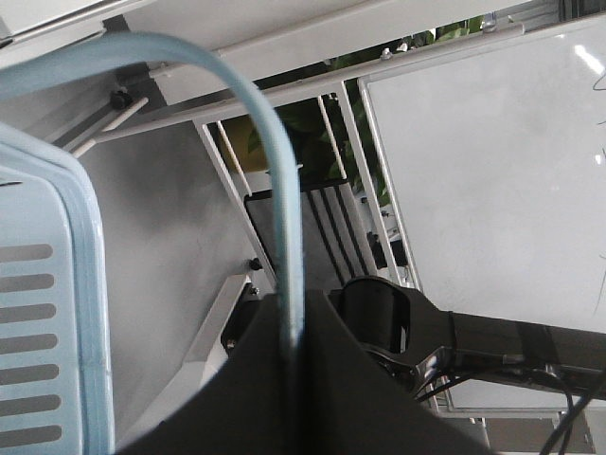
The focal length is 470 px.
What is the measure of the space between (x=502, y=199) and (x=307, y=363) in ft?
3.65

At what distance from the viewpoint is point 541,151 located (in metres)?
1.01

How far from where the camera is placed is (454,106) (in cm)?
99.2

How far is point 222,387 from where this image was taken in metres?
0.08

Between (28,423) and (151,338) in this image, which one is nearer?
(28,423)

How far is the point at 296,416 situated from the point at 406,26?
126.0 cm

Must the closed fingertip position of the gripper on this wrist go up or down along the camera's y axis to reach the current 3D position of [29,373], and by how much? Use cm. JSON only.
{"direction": "down", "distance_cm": 6.4}

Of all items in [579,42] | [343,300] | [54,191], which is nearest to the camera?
[54,191]

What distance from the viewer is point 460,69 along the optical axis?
948mm

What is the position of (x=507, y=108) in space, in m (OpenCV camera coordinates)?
(0.442, -0.200, 0.973)

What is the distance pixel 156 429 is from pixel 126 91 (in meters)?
1.49

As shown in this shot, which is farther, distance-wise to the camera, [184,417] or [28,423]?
[28,423]

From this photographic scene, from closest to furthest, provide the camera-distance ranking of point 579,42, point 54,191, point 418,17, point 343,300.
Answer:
point 54,191
point 343,300
point 579,42
point 418,17

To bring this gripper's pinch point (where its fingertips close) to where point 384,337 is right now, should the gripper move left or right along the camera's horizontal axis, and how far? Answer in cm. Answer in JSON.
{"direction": "right", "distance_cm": 8.0}

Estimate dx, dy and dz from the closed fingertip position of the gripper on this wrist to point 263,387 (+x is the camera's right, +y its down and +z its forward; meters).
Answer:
(-0.005, -0.001, -0.044)

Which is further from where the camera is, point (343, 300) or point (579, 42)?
point (579, 42)

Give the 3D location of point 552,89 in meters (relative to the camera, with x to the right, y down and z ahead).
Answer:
(0.512, -0.229, 0.936)

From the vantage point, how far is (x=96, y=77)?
4.393 ft

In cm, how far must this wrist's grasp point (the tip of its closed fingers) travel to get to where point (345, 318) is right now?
31.4

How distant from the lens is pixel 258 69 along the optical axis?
134.7cm

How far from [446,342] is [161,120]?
35.78 inches

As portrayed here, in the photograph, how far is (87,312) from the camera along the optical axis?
26.7 centimetres

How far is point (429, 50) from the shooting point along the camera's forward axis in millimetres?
920

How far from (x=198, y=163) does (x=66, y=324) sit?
1.61 m

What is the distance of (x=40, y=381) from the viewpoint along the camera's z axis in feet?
0.86

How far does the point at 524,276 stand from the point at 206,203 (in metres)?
1.16

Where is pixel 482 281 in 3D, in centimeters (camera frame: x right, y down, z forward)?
(49.8, 19.8, 124.3)
